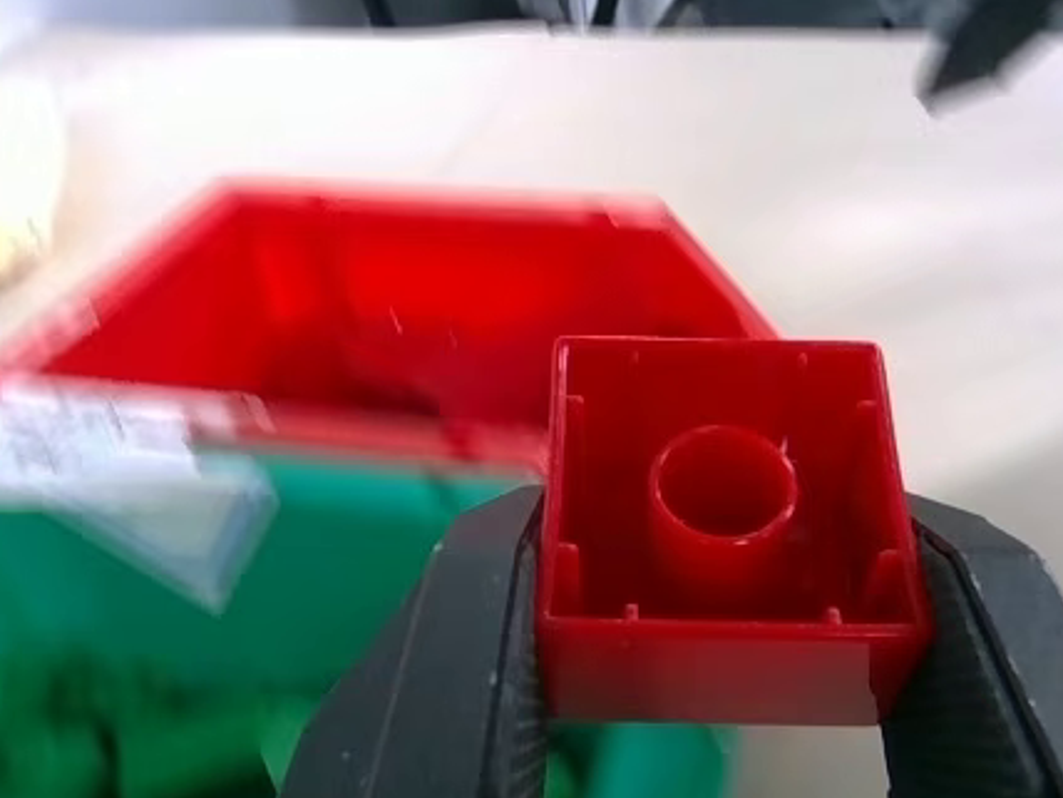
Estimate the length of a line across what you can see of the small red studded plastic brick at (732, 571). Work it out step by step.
Real span ≈ 3.5 cm
Opposite edges: (730, 722), (737, 342)
Apparent span = √((737 − 730)² + (722 − 342)²) = 380 px
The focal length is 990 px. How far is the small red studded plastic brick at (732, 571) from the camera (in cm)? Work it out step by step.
Distance from the camera = focal length × real span ÷ apparent span = 990 × 3.5 ÷ 380 = 9.1 cm
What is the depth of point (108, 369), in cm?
26.4
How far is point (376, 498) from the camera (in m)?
0.187
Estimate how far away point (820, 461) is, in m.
0.096
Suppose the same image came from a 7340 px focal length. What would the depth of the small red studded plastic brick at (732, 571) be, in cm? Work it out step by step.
Distance from the camera = focal length × real span ÷ apparent span = 7340 × 3.5 ÷ 380 = 67.6 cm
